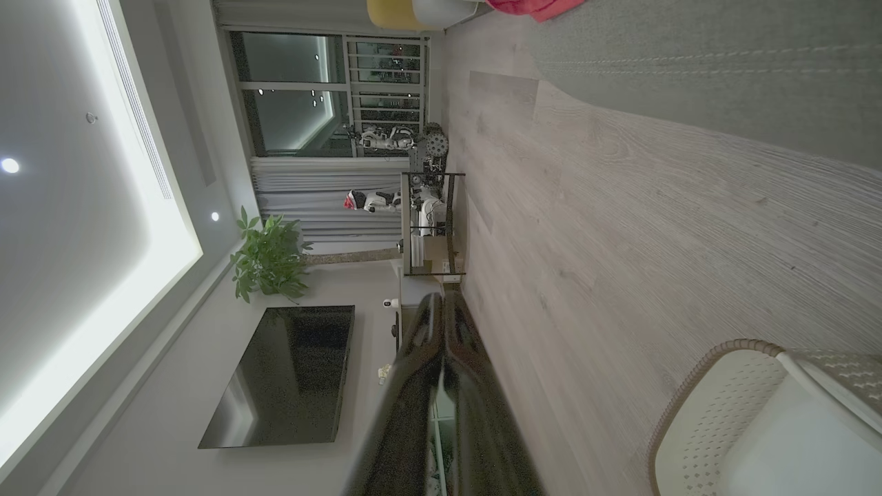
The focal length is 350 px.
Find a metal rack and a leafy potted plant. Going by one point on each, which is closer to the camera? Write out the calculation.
Metal rack: at (431, 224), depth: about 314.9 cm
Leafy potted plant: at (268, 257), depth: about 367.4 cm
Compare the depths: 314.9 < 367.4
Answer: metal rack
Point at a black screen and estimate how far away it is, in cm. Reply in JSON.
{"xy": [290, 375], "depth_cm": 248.5}
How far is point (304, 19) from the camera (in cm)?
334.3
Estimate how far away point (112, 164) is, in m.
2.800
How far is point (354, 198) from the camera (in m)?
3.631
